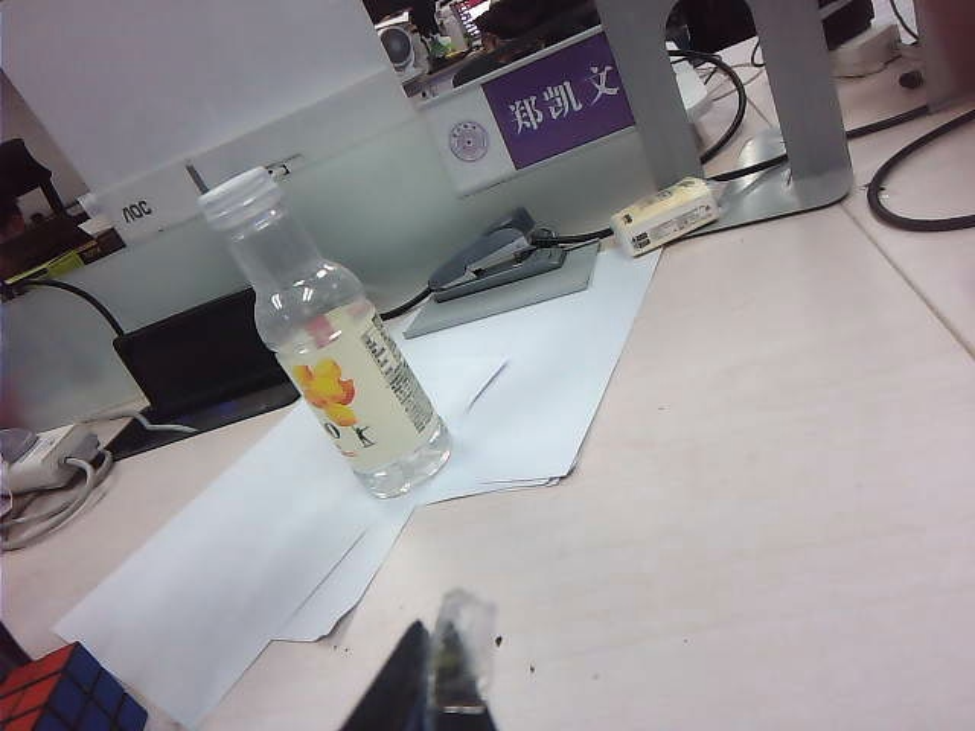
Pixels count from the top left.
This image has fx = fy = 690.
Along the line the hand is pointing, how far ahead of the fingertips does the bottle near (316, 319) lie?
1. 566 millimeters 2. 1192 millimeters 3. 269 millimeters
3.
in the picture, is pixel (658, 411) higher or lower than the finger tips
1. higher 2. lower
1.
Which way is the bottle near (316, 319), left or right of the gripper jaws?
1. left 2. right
1.
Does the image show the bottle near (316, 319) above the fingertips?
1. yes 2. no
1.
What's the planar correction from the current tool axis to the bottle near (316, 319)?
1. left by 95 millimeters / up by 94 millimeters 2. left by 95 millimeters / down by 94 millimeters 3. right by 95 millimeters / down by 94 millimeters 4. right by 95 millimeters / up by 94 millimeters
2.
